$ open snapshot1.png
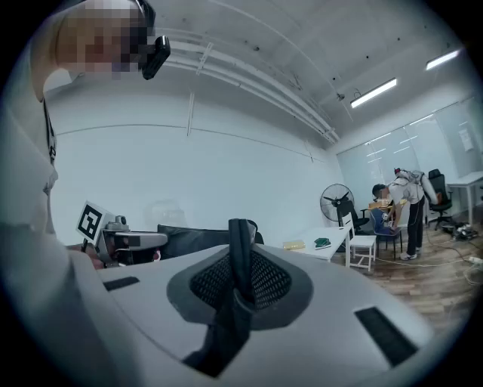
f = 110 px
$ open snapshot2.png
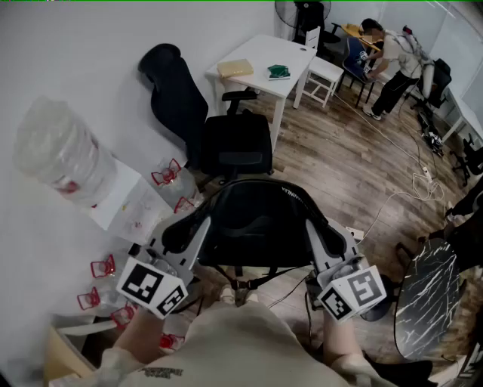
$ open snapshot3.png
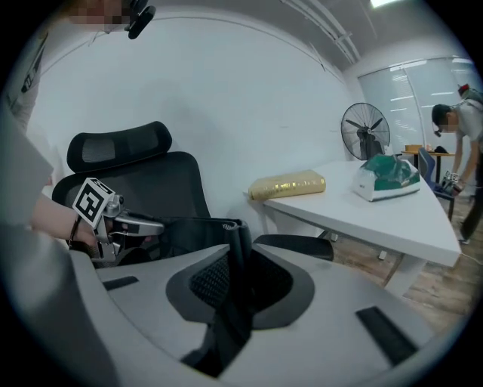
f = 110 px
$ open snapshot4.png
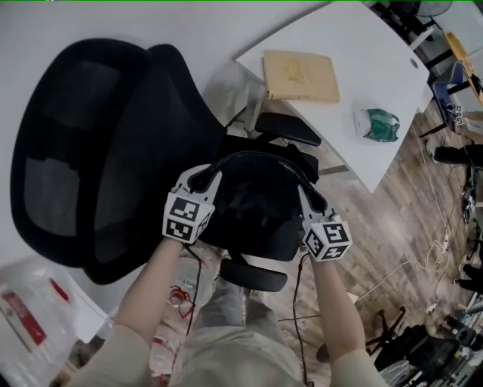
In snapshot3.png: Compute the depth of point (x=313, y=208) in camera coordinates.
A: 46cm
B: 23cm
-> B: 23cm
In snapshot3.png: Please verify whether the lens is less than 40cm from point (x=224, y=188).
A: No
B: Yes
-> A: No
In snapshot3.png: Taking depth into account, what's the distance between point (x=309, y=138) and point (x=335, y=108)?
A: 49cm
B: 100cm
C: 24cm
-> B: 100cm
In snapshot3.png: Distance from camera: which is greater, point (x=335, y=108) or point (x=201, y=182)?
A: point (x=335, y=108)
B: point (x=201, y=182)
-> A: point (x=335, y=108)
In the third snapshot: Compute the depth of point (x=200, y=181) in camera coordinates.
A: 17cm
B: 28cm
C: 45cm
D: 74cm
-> C: 45cm
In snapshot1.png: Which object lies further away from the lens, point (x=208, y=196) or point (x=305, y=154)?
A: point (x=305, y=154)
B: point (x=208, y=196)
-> A: point (x=305, y=154)
